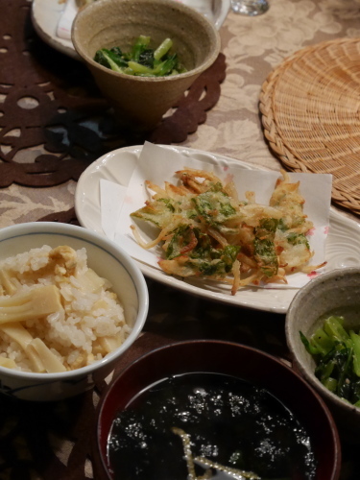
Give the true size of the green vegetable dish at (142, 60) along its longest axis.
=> approximately 77 millimetres
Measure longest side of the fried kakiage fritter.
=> approximately 141 millimetres
